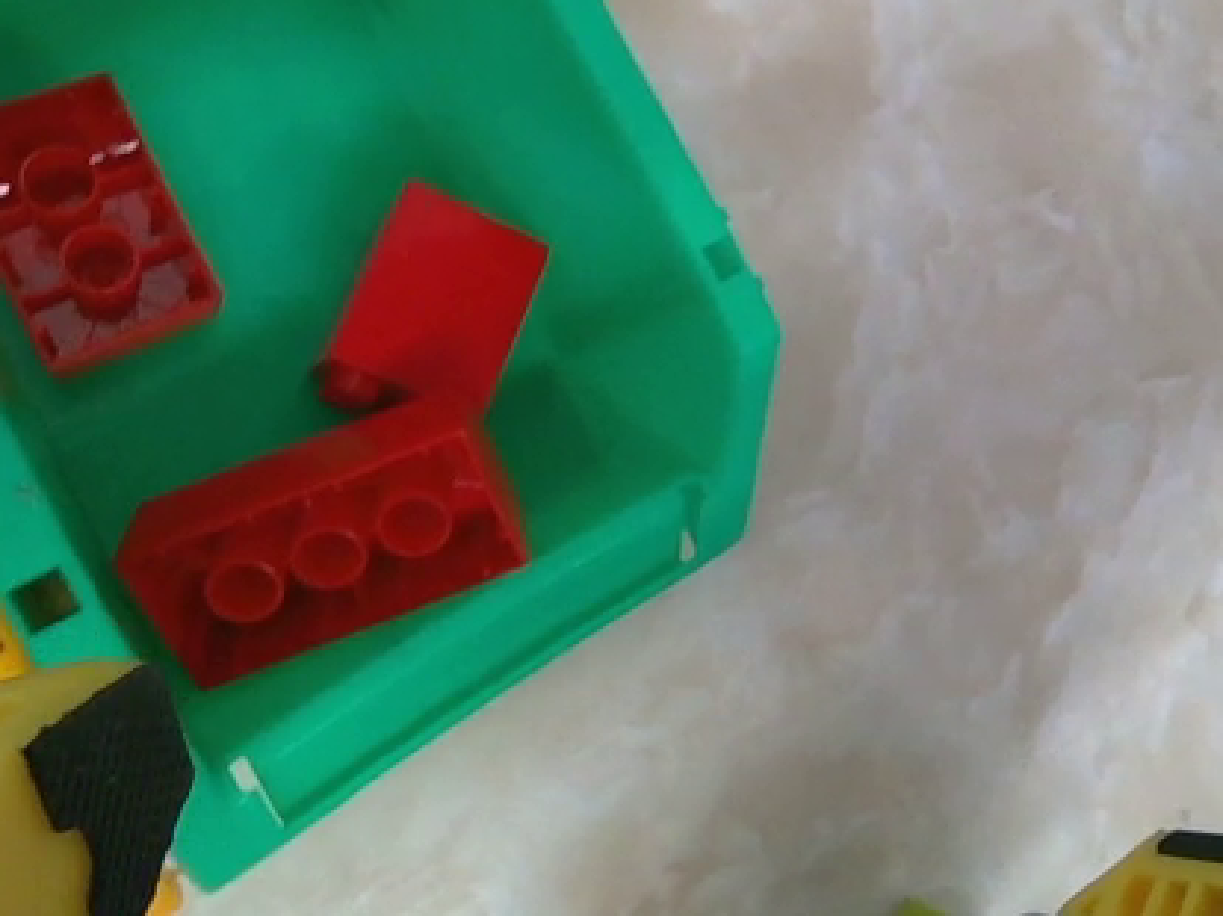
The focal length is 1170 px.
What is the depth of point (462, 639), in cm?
21.0
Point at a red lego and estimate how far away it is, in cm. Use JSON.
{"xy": [57, 178], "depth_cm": 21.0}
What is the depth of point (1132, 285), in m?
0.355
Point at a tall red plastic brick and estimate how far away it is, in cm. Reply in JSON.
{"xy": [450, 279], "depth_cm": 23.0}
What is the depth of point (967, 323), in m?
0.325
